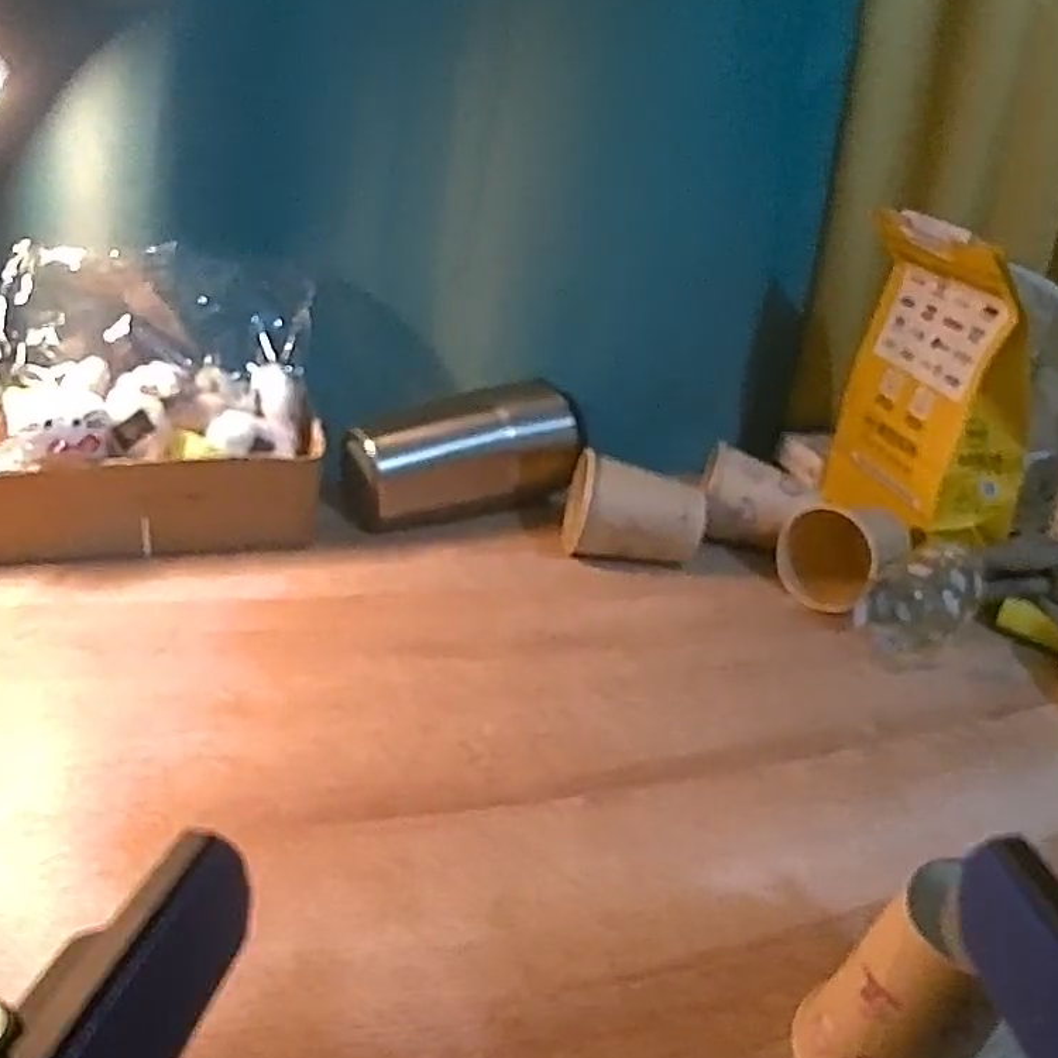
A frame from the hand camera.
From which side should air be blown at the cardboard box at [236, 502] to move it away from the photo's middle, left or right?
right

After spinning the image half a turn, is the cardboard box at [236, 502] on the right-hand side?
yes

